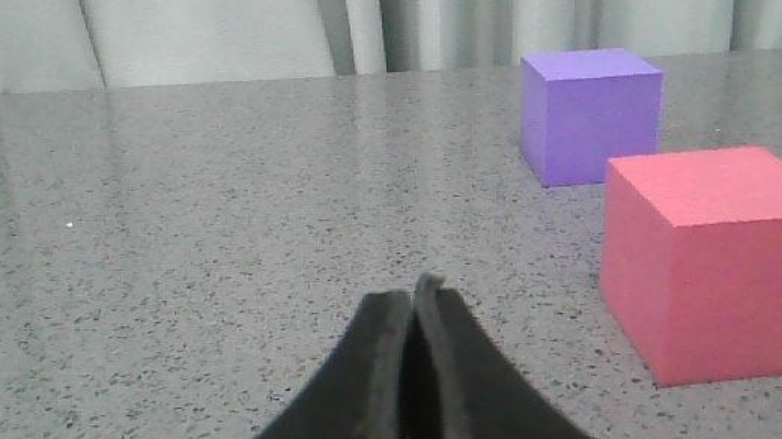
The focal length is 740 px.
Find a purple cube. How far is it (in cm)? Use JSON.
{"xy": [590, 102], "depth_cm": 38.1}
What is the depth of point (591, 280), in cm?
30.6
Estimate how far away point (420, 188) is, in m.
0.402
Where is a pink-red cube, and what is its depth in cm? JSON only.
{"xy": [730, 250], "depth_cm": 22.5}
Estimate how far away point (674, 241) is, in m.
0.223
